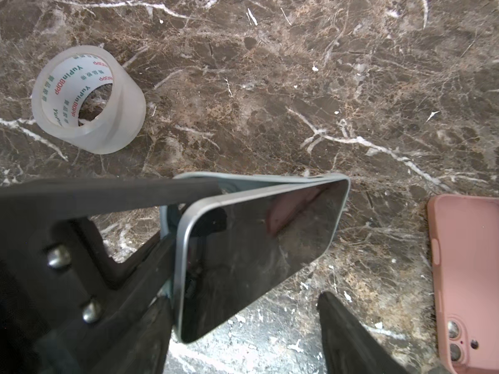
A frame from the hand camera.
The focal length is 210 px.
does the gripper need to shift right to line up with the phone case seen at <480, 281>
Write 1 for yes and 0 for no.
1
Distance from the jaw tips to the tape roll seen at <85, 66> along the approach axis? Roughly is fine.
approximately 8 in
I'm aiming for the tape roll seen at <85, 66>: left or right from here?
left
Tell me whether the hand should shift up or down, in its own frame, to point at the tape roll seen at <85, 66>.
up
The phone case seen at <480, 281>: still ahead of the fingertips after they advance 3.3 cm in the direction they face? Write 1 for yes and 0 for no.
1
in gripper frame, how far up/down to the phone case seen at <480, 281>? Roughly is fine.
down 3 in
